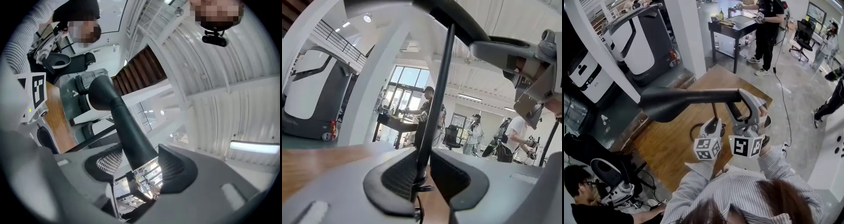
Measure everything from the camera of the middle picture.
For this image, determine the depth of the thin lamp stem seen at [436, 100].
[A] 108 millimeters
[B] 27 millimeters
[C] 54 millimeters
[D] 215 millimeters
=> A
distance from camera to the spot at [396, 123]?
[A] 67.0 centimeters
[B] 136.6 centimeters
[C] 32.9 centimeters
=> B
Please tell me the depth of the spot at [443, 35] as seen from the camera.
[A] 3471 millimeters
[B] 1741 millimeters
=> B
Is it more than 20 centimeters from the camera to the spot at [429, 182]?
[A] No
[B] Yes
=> B
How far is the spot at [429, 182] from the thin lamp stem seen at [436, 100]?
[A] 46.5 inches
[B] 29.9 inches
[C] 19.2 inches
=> C
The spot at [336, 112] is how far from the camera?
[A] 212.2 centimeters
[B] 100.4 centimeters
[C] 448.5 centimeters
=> B
